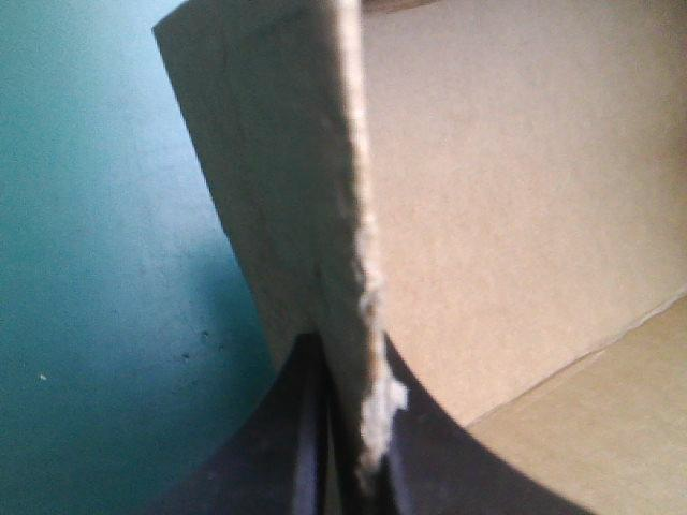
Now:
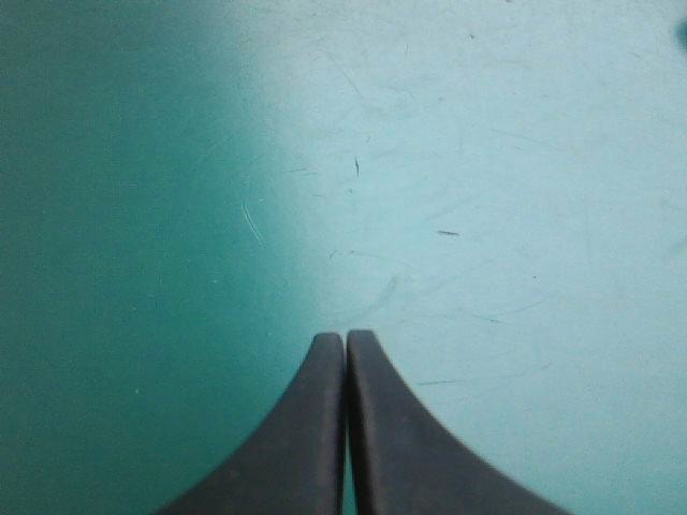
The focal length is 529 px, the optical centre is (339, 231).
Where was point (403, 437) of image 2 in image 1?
on the gripper
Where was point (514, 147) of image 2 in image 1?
out of view
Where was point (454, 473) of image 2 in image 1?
on the gripper
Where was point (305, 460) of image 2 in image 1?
on the gripper
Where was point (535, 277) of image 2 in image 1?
out of view
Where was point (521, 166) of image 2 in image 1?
out of view
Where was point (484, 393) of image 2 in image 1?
out of view
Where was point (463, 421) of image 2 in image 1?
out of view
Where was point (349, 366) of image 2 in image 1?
on the gripper
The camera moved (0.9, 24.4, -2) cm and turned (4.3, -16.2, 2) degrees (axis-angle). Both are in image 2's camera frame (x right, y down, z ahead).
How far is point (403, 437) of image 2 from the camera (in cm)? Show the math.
Same point in image 1: it moves with the camera, so can't triangulate
Depth by eye ~ 7.5 cm
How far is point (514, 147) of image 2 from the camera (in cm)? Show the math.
Same point in image 1: out of view, so can't triangulate
Depth by eye ~ 23.8 cm
